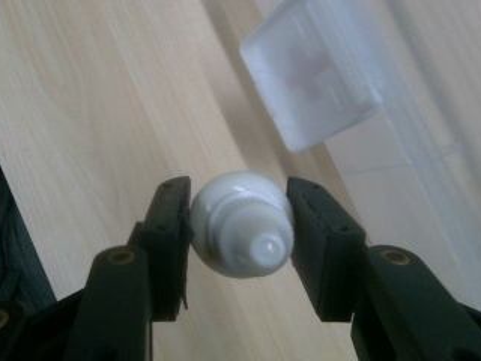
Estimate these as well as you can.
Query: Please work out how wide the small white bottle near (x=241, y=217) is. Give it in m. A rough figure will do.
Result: 0.03 metres.
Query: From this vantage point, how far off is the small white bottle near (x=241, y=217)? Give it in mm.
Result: 79 millimetres.
